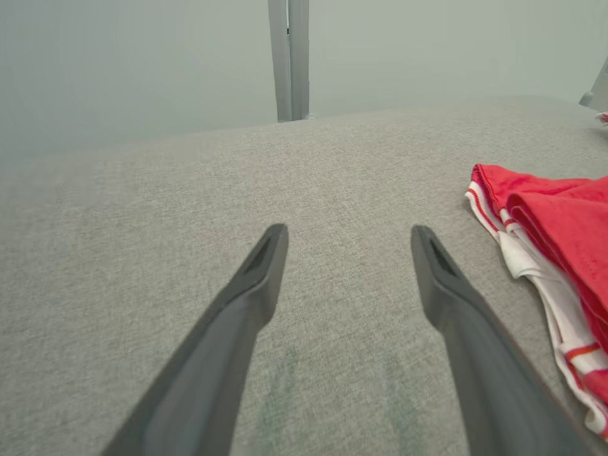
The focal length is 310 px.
<question>What depth would a depth sensor at the camera report for the spot at x=256, y=131? Give it in cm.</question>
<answer>~34.8 centimeters</answer>
<question>I need to know which of the spot at x=323, y=69 and the spot at x=595, y=63 is farther from the camera.</question>
<answer>The spot at x=595, y=63</answer>
<question>At what distance from the camera does the spot at x=574, y=131 appear? Give it in cm.</question>
<answer>~33.6 centimeters</answer>
